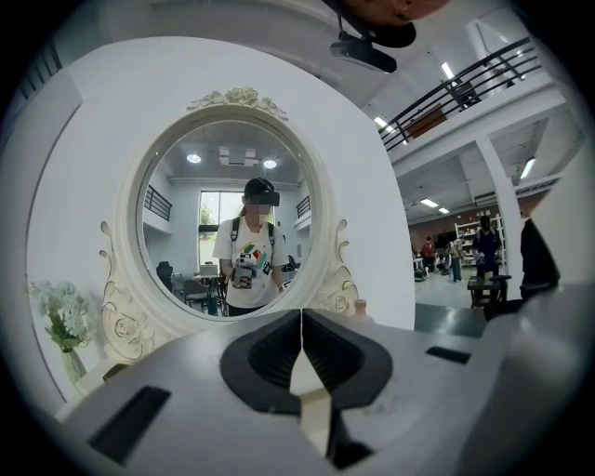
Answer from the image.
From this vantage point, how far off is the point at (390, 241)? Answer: 0.557 m
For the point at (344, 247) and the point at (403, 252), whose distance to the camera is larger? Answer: the point at (403, 252)
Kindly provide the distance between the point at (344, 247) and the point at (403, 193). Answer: 4.331 m
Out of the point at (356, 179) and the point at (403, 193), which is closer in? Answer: the point at (356, 179)
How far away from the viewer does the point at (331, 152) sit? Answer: 0.454 m
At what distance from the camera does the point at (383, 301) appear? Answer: 0.460 m
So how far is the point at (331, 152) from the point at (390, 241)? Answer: 0.446 m
